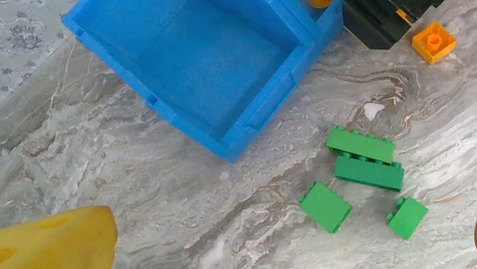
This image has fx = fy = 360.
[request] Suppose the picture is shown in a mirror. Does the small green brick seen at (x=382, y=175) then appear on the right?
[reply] No.
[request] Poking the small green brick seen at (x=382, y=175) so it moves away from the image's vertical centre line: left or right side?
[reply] Left.
